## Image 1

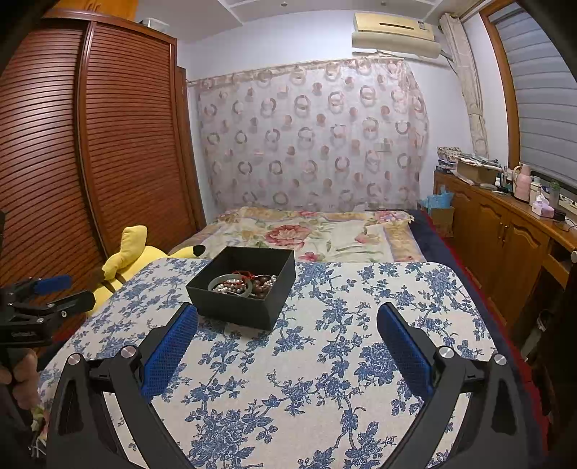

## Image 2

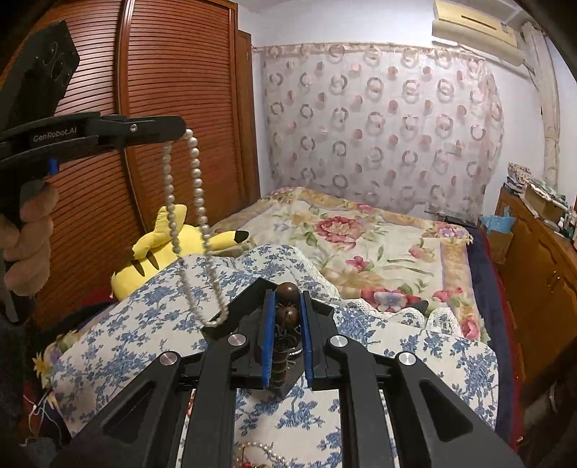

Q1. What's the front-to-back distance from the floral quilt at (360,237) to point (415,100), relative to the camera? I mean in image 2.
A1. Approximately 10.7 inches.

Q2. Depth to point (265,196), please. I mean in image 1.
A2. Point (265,196) sits about 88.9 inches away.

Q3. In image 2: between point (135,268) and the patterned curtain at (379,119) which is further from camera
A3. I'd go with the patterned curtain at (379,119).

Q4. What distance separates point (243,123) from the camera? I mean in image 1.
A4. Approximately 77.4 inches.

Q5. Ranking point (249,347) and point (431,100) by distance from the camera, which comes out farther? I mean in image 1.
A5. I think point (431,100).

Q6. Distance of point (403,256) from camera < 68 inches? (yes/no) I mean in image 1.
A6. yes

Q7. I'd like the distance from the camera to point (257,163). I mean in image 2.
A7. Its depth is about 89.4 inches.

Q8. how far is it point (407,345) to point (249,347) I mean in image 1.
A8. They're about 9.0 inches apart.

